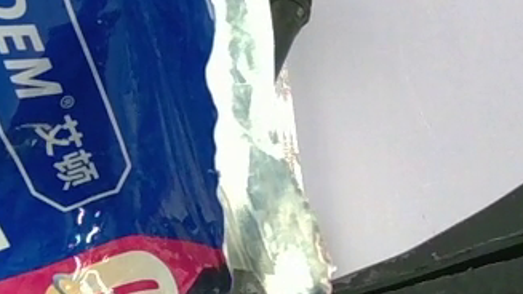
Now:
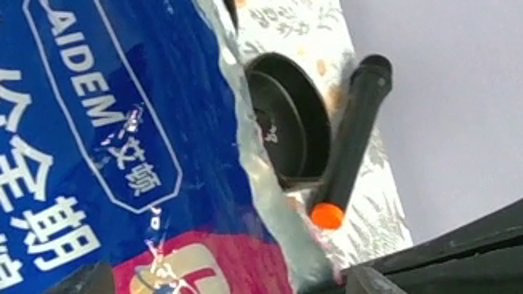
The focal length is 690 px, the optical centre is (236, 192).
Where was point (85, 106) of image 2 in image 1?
[8, 68]
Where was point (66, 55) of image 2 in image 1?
out of view
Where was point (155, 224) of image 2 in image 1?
[86, 225]
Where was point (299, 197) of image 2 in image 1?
hidden
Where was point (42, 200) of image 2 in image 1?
out of view
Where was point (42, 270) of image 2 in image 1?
out of view
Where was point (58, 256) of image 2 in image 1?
out of view
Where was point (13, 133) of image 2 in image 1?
out of view
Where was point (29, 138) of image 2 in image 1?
out of view
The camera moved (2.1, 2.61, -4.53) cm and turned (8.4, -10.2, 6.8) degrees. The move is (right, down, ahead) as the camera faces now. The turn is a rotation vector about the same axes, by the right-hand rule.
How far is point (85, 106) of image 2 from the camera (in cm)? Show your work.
Match in image 1: (8, 68)
Lens distortion: small
With the camera's turn undone = (8, 68) rotated by (-8.4, 10.2, -6.8) degrees = (134, 193)
Parallax in y = 193 - 106 = 87 px
Pixels from centre = 193 - 192 = 1 px
Depth = (focal length * move down - pixels from centre * move ahead) / parallax = (690 * 2.61 - 1 * (-4.53)) / 87 = (1800.9 - (-4.53)) / 87 = 1805.43 / 87 = 20.8 cm
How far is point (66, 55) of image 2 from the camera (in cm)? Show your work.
Match in image 1: out of view, so can't triangulate
Depth by eye ~ 20.6 cm
